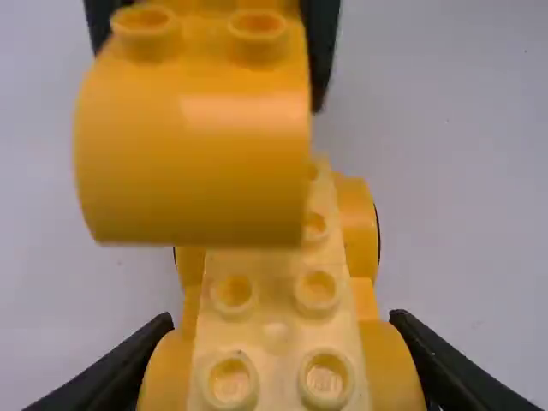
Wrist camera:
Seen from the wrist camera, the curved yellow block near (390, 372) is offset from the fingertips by 2.1 centimeters right.
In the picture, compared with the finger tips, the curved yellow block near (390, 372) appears lower.
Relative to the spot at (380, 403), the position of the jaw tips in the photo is higher.
